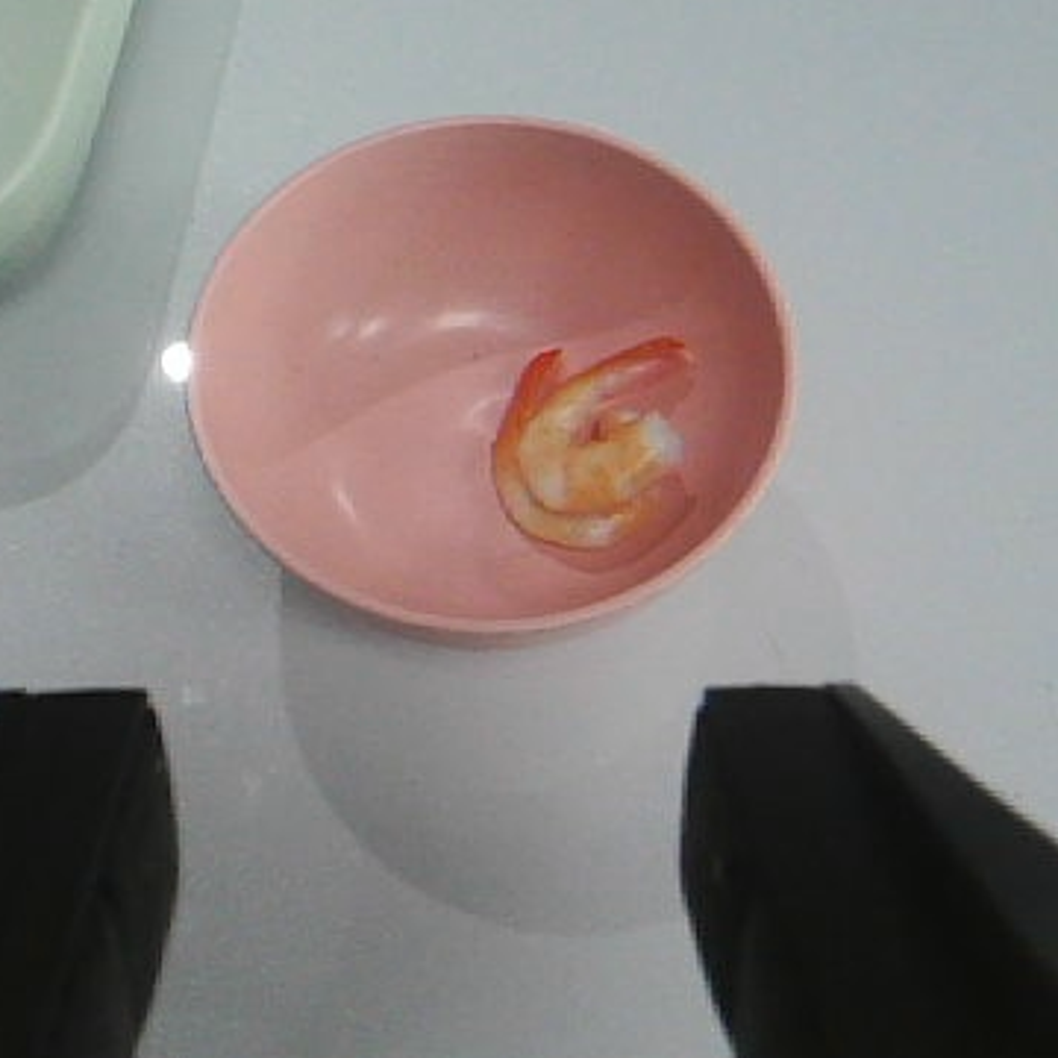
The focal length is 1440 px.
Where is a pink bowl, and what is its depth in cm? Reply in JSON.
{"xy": [374, 312], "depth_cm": 37.2}
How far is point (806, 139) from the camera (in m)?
0.422
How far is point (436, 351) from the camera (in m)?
0.377
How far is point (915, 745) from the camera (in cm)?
10.1
